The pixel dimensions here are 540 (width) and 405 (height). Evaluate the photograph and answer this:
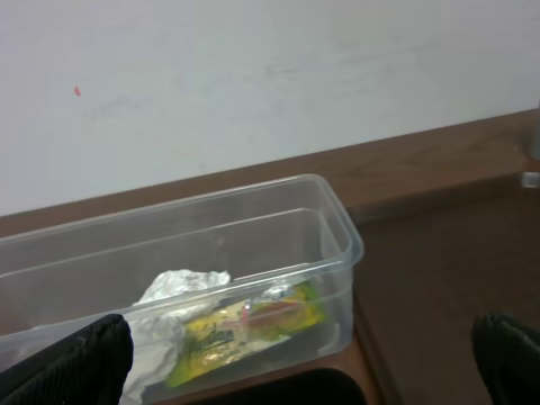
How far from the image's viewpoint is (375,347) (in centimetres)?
27.6

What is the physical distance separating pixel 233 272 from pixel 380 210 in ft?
0.609

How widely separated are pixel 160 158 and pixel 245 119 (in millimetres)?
152

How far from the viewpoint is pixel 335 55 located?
0.557m

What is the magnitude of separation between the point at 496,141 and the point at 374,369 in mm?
455

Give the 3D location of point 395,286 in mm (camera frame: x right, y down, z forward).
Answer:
(115, 77, 327)

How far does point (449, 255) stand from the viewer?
347mm

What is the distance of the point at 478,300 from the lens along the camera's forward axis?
0.294 meters

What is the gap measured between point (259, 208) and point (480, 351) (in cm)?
26.4

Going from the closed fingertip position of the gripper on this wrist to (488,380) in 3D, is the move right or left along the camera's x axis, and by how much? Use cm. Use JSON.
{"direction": "right", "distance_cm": 4.7}

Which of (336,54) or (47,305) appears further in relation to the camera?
(336,54)

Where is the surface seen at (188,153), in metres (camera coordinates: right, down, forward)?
(-0.131, -0.079, 0.607)

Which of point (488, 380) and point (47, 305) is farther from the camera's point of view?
point (47, 305)

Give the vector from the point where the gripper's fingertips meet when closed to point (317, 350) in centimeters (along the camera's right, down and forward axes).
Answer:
(3.0, 8.0, 18.4)

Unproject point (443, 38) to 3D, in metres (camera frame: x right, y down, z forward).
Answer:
(0.277, -0.261, 0.559)

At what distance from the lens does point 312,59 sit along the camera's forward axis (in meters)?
0.557

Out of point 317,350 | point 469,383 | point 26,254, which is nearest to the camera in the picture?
point 469,383

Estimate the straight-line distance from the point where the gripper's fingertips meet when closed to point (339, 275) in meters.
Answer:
0.147

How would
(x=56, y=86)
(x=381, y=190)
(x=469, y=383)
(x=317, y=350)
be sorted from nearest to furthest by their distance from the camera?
(x=469, y=383), (x=317, y=350), (x=381, y=190), (x=56, y=86)

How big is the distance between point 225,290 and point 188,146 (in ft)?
1.370

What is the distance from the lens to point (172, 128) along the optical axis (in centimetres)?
58.7

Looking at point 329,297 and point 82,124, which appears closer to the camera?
point 329,297

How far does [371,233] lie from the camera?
401mm

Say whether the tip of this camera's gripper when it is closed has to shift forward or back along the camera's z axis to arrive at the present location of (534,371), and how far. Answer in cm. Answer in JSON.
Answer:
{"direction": "back", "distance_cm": 2.7}

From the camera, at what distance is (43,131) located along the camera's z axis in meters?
0.572

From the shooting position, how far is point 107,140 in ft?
1.923

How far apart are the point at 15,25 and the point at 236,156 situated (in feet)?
1.118
